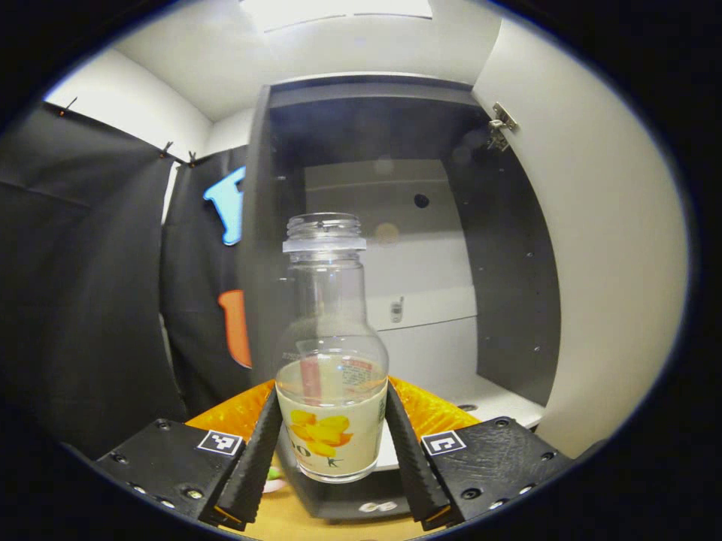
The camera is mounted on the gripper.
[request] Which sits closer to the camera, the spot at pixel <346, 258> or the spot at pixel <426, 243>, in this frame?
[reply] Going with the spot at pixel <346, 258>.
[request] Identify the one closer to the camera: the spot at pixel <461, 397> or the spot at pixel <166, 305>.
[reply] The spot at pixel <461, 397> is closer.
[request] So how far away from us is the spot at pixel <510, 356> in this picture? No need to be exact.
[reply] Estimated at 33 centimeters.
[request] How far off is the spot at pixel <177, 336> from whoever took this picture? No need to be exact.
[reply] Estimated at 59 centimeters.
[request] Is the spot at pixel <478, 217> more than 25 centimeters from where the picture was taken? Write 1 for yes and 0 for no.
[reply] 1
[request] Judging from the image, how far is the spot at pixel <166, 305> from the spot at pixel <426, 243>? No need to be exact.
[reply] Around 81 centimeters.
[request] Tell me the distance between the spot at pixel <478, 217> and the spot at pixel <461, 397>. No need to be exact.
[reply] The distance is about 38 centimeters.
